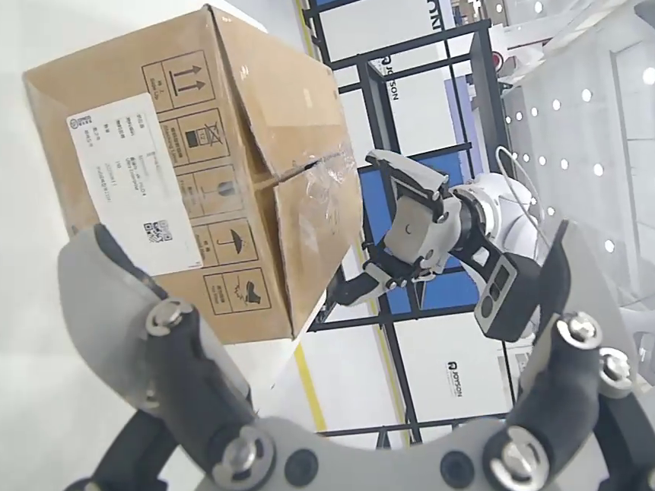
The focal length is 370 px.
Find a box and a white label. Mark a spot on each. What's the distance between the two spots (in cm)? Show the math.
Box: at (167, 160), depth ≈ 24.6 cm
White label: at (133, 184), depth ≈ 25.3 cm
Gap in the image plane ≈ 3.3 cm
Depth gap = 25.3 - 24.6 = 0.7 cm
Total distance = sqrt(gap in the image plane^2 + depth gap^2) = sqrt(3.3^2 + 0.7^2) = 3.4 cm
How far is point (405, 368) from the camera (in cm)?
349.2
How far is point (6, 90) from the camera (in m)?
0.24
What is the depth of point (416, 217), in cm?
31.6
